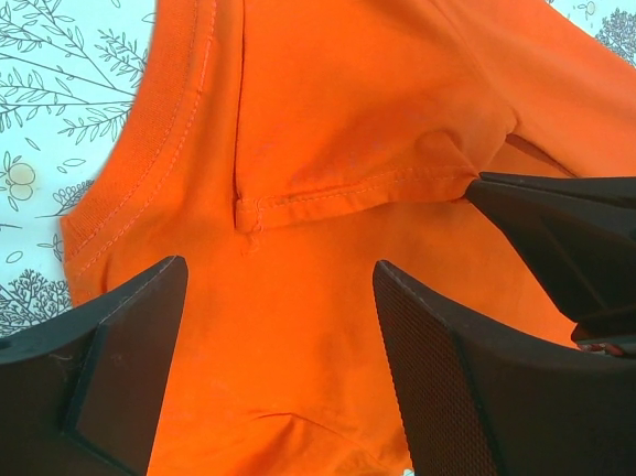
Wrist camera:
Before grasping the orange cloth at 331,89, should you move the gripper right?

yep

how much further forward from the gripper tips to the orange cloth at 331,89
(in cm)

11.5

